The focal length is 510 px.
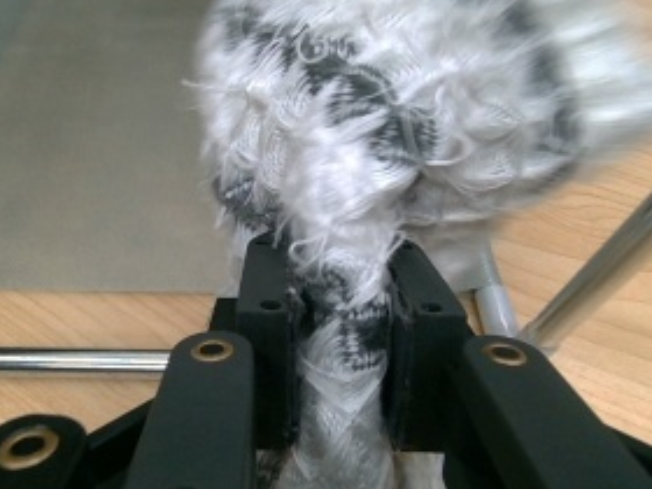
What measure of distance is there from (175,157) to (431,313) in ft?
0.576

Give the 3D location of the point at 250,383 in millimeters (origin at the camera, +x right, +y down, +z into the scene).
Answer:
(-10, 18, 63)

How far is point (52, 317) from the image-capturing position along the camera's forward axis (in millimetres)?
170

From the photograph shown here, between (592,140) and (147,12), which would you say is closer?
(592,140)

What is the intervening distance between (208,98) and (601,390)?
165mm

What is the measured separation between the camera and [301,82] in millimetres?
90

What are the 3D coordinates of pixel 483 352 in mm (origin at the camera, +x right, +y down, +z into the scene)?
(22, 15, 74)

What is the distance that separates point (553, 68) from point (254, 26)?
0.055 metres

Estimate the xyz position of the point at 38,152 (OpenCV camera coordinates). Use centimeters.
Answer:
(-12.8, -4.1, 21.5)

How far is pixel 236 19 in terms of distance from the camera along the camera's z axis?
0.315 feet

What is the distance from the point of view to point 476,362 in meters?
0.071

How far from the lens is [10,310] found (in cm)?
17.0

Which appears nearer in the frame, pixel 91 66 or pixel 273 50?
pixel 273 50

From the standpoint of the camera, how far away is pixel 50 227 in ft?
0.633

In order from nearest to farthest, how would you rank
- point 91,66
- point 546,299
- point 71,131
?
point 546,299
point 71,131
point 91,66

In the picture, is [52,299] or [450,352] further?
[52,299]

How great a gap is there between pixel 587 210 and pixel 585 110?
15.4 centimetres

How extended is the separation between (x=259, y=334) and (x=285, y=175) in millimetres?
29

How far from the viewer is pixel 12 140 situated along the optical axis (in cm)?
21.8

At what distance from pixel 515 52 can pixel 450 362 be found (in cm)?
5.7

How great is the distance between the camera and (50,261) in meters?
0.184

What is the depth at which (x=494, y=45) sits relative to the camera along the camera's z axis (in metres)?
0.093

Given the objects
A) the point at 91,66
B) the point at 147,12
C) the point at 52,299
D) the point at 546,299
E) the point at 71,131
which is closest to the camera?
the point at 52,299
